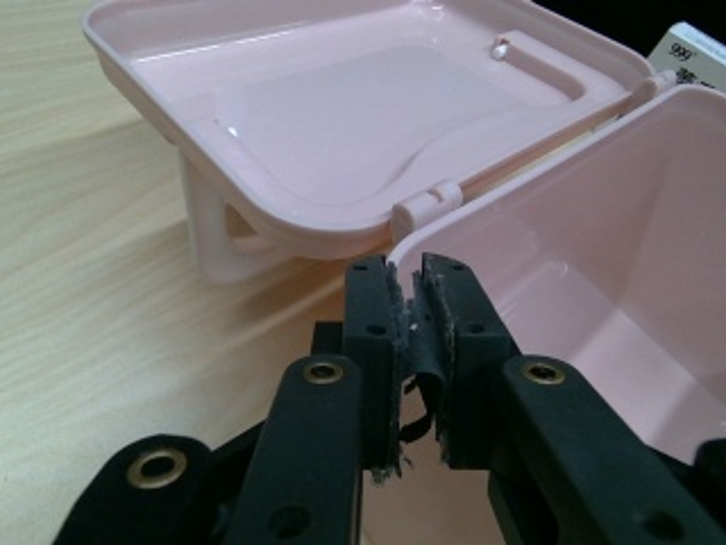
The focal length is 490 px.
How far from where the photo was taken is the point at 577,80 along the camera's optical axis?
0.790 ft

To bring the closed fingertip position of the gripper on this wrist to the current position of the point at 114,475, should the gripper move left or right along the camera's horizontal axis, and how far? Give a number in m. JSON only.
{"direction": "left", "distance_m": 0.038}

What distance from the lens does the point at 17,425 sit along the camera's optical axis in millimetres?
193

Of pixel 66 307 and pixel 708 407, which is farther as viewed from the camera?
pixel 708 407

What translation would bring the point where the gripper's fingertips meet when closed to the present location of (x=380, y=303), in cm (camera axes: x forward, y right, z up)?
(-2.5, -0.7, 0.2)

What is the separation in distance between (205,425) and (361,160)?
0.129 meters

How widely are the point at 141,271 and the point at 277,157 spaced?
10.7cm

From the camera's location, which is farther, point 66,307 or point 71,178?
point 71,178

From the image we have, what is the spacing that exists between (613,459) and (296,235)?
0.316 ft

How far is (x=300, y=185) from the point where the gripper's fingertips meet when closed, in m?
0.079

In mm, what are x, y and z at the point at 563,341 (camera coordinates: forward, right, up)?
(276, 113, -39)

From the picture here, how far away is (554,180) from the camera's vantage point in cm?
17.4

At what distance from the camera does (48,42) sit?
0.325 meters

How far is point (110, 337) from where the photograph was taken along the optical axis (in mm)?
221

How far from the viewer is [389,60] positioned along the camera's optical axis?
252mm

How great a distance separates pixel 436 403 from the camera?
0.084 metres

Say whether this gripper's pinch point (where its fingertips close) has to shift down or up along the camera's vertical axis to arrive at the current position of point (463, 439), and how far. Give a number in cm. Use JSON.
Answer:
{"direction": "down", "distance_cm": 2.0}

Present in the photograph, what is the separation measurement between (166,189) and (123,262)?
0.054 m

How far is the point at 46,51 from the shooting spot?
320 mm

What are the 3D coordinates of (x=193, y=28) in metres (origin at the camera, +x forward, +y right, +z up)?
(0.215, -0.074, 0.107)

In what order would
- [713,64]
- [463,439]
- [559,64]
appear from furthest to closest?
[713,64], [559,64], [463,439]

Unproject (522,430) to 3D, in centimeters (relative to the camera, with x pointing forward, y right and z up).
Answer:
(6.4, 2.1, -2.1)

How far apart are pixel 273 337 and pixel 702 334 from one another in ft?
0.755

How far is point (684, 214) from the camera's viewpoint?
0.815 ft

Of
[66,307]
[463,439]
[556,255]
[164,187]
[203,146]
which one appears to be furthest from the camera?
[556,255]

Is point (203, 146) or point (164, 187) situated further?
point (164, 187)

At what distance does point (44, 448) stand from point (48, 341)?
0.154 ft
